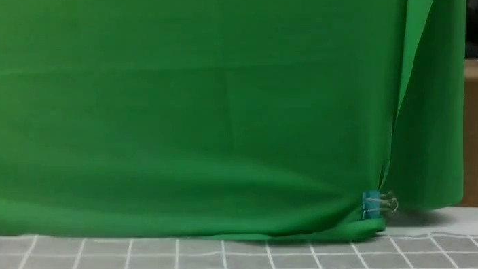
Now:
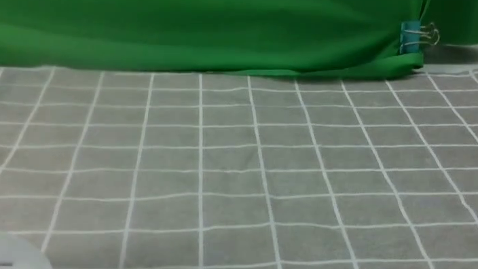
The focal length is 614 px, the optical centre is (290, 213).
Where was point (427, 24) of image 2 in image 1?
[386, 193]
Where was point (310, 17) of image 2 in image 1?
[280, 187]
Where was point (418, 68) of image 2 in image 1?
[381, 231]
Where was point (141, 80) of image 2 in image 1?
[120, 246]
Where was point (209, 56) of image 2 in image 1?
[186, 223]
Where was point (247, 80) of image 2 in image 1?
[221, 244]
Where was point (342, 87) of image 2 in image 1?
[311, 250]
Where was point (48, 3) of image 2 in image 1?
[36, 178]
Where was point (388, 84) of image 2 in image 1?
[354, 247]
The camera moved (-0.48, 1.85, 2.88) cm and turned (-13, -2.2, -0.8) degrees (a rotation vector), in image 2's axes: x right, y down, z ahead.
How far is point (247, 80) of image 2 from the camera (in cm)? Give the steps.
Same point in image 1: (221, 244)
Lens distortion: small
Corrected for the turn = (221, 244) rotated by (13, 2.2, 0.8) degrees = (245, 103)
Parallax in y = 103 - 80 = 23 px
Pixels from centre = 103 - 213 = -110 px
Depth = (focal length × move down - pixels from centre × move ahead) / parallax = (614 × 1.85 - (-110) × 2.88) / 23 = (1135.9 - (-316.8)) / 23 = 1452.7 / 23 = 63.2 cm
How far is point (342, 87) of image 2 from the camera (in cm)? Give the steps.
Same point in image 1: (311, 250)
Lens distortion: small
Corrected for the turn = (311, 250) rotated by (13, 2.2, 0.8) degrees = (336, 110)
Parallax in y = 110 - 87 = 23 px
Pixels from centre = 110 - 213 = -103 px
Depth = (focal length × move down - pixels from centre × move ahead) / parallax = (614 × 1.85 - (-103) × 2.88) / 23 = (1135.9 - (-296.64)) / 23 = 1432.54 / 23 = 62.3 cm
